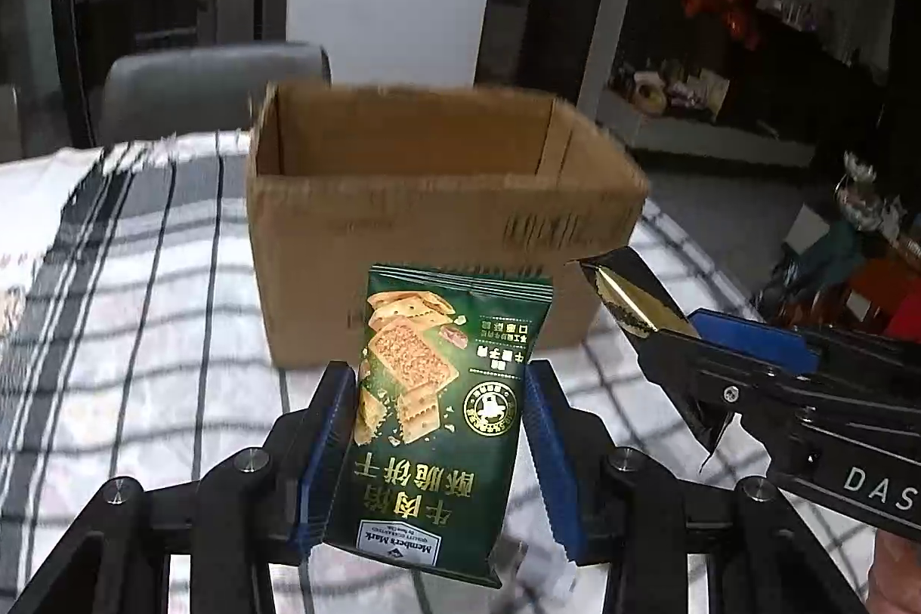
how wide the green cracker packet is?
Answer:
The span of the green cracker packet from edge to edge is 4 cm.
What is the depth value of the checked cloth?
Answer:
The checked cloth sits 28 cm from the camera.
